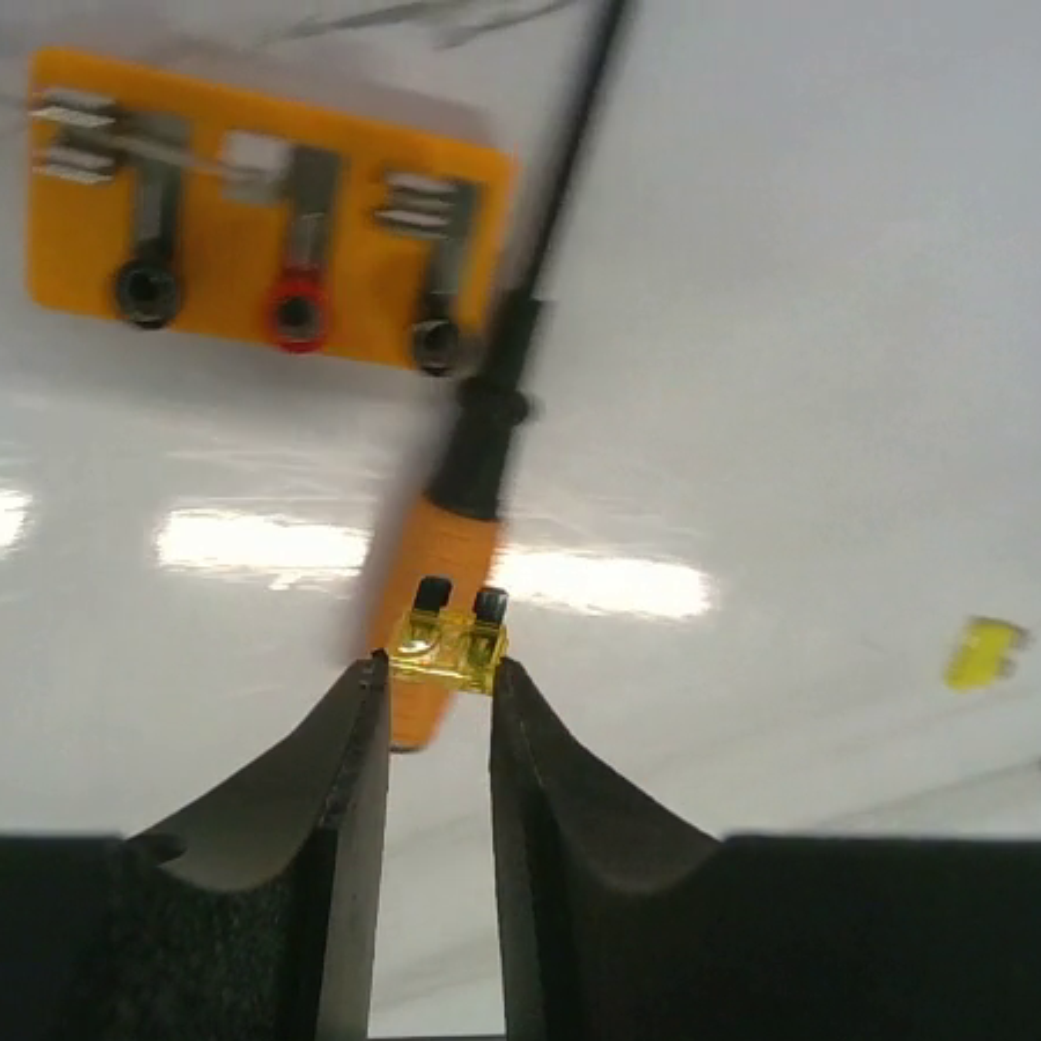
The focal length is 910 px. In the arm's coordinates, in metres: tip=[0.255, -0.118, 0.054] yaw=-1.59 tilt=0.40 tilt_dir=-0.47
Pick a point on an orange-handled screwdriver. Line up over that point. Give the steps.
Orange-handled screwdriver: pixel (452, 530)
Going straight down, the gripper lands at: (368, 532)
Error right in the image ≈ 0.015 m
Error up in the image ≈ 0.007 m
Image right, in the arm's axes = (cos(yaw), sin(yaw)) = (cos(-1.59), sin(-1.59)) = (-0.019, -1.000)
Image up, in the arm's axes = (-sin(yaw), cos(yaw)) = (1.000, -0.019)
Move = error right × image right + error up × image up = 0.015 × (-0.019, -1.000) + 0.007 × (1.000, -0.019) = (0.007, -0.015) m
Goal = tip + move = (0.255, -0.118) + (0.007, -0.015) = (0.262, -0.133) m
Distance to move = √(0.007² + (-0.015)²) = 0.017 m
Lined up to begin with (within 0.02 m)? 0.017 < 0.02, so yes
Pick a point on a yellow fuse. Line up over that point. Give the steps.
Yellow fuse: pixel (982, 660)
Going straight down, the gripper lands at: (368, 532)
Error right in the image ≈ 0.163 m
Error up in the image ≈ -0.055 m
Image right, in the arm's axes = (cos(yaw), sin(yaw)) = (cos(-1.59), sin(-1.59)) = (-0.019, -1.000)
Image up, in the arm's axes = (-sin(yaw), cos(yaw)) = (1.000, -0.019)
Move = error right × image right + error up × image up = 0.163 × (-0.019, -1.000) + (-0.055) × (1.000, -0.019) = (-0.058, -0.162) m
Goal = tip + move = (0.255, -0.118) + (-0.058, -0.162) = (0.197, -0.280) m
Distance to move = √((-0.058)² + (-0.162)²) = 0.172 m
Lined up to begin with (within 0.02 m)? 0.172 ≥ 0.02, so no
